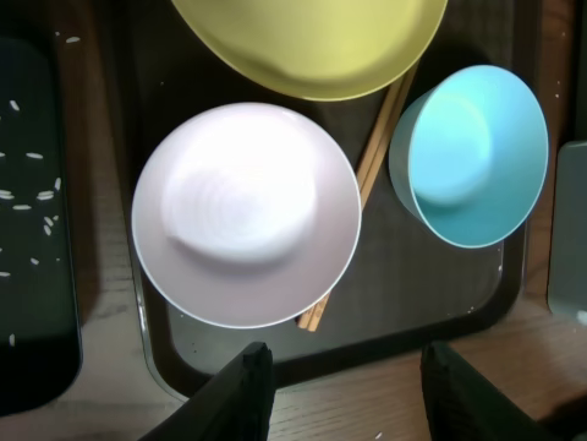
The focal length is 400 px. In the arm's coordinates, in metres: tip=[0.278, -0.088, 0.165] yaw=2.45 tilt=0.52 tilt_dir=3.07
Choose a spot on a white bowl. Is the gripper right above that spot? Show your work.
White bowl: pixel (247, 202)
Where the gripper would land: (228, 234)
Gap right in the picture ≈ 0.012 m
Gap up in the picture ≈ 0.020 m
Picture right, in the arm's axes = (cos(yaw), sin(yaw)) = (cos(2.45), sin(2.45)) = (-0.770, 0.638)
Picture up, in the arm's axes = (-sin(yaw), cos(yaw)) = (-0.638, -0.770)
Move = gap right · picture right + gap up · picture up = 0.012 · (-0.770, 0.638) + 0.020 · (-0.638, -0.770) = (-0.022, -0.008) m
New position = tip + move = (0.278, -0.088) + (-0.022, -0.008) = (0.256, -0.096) m
Distance to move = √((-0.022)² + (-0.008)²) = 0.023 m
Lined up (within 0.02 m)? 0.023 ≥ 0.02, so no
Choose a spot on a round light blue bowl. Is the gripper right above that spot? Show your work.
Round light blue bowl: pixel (470, 136)
Where the gripper would land: (228, 234)
Gap right in the picture ≈ 0.185 m
Gap up in the picture ≈ 0.065 m
Picture right, in the arm's axes = (cos(yaw), sin(yaw)) = (cos(2.45), sin(2.45)) = (-0.770, 0.638)
Picture up, in the arm's axes = (-sin(yaw), cos(yaw)) = (-0.638, -0.770)
Move = gap right · picture right + gap up · picture up = 0.185 · (-0.770, 0.638) + 0.065 · (-0.638, -0.770) = (-0.184, 0.068) m
New position = tip + move = (0.278, -0.088) + (-0.184, 0.068) = (0.094, -0.020) m
Distance to move = √((-0.184)² + 0.068²) = 0.196 m
Lined up (within 0.02 m)? 0.196 ≥ 0.02, so no
